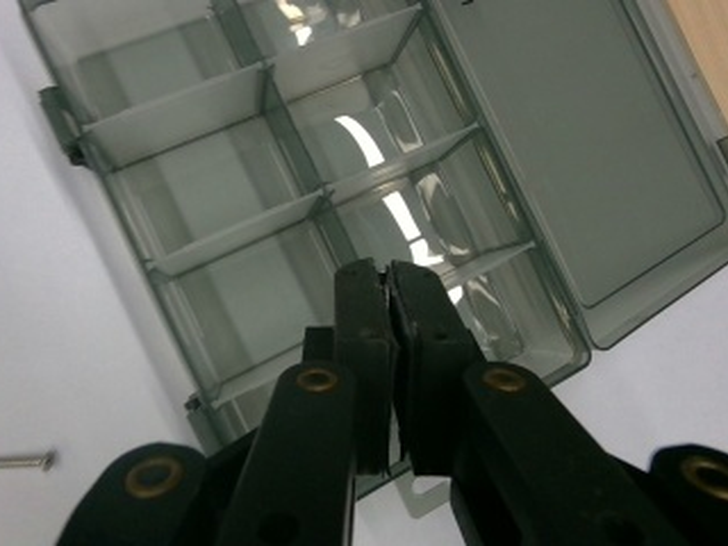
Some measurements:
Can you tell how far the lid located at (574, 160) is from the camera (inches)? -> 9.2
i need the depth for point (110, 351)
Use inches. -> 7.3
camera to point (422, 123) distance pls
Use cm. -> 22.1
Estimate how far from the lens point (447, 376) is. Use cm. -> 7.6
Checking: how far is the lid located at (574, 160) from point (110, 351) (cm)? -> 21.7
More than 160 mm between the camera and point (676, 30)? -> Yes.
